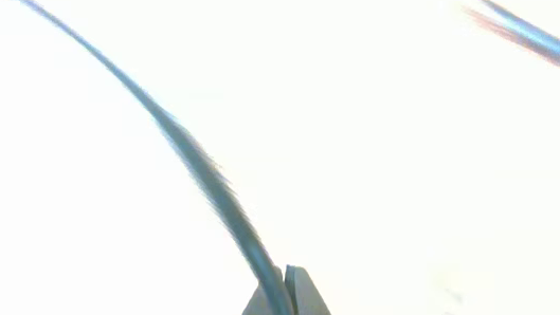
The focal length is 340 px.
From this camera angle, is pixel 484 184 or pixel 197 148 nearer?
pixel 484 184

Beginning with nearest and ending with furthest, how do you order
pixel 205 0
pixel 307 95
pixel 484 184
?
pixel 484 184 < pixel 307 95 < pixel 205 0

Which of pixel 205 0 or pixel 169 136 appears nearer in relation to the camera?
pixel 169 136

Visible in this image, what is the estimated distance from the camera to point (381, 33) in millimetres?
197

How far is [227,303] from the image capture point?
0.556 feet

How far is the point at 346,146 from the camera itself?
7.13 inches

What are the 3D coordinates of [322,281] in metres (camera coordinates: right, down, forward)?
(0.020, 0.060, 0.164)

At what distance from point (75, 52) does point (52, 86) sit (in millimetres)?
28

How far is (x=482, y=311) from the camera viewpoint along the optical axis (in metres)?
0.149

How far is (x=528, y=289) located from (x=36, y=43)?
327 mm

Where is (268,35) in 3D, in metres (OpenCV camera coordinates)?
(-0.007, -0.075, 0.210)

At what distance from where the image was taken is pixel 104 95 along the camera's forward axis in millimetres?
219

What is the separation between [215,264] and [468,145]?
14.2 centimetres

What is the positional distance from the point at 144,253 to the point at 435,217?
15.1 centimetres

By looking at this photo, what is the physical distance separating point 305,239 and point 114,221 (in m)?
0.107

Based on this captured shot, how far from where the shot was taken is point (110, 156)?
0.674 feet

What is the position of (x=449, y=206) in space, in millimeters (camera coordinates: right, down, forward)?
(82, 24, 163)

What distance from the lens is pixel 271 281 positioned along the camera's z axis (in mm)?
79

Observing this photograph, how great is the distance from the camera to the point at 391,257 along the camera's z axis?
0.162 m

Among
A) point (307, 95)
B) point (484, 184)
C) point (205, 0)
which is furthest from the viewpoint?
point (205, 0)

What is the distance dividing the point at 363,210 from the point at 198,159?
0.310 feet

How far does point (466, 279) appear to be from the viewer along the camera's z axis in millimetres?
153
